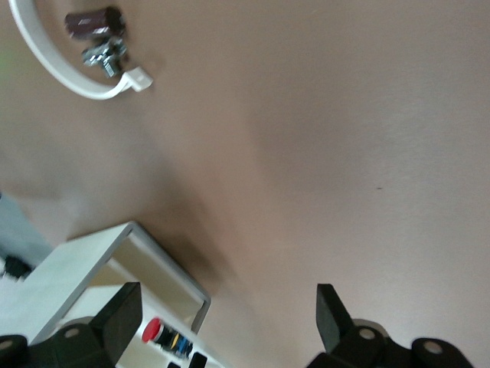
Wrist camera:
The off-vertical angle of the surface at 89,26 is 84 degrees.
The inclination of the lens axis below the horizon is 44 degrees.
